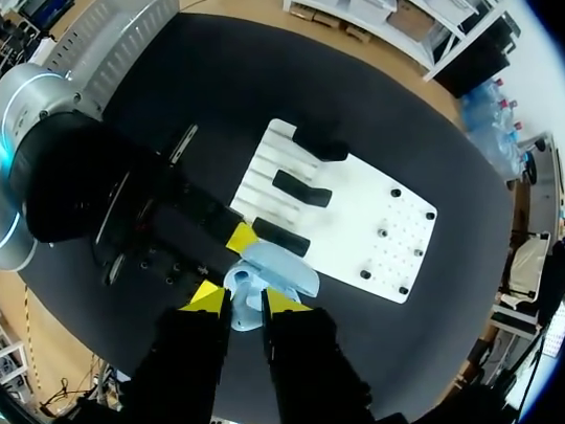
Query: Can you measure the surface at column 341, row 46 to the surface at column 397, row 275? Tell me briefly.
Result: Just about 146.5 cm.
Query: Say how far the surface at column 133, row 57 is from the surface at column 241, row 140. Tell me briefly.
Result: 26.5 cm
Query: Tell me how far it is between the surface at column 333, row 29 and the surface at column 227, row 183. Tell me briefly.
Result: ~156.6 cm
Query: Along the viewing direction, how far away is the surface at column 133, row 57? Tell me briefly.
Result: Maybe 24.5 cm.
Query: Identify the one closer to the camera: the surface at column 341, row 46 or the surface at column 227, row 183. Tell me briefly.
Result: That's the surface at column 227, row 183.
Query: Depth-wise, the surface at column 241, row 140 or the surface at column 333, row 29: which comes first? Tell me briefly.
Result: The surface at column 241, row 140 sits closer.
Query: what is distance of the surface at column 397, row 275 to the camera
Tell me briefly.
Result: About 28.8 cm.
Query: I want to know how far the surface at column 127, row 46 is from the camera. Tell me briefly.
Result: It's 21.4 cm away.
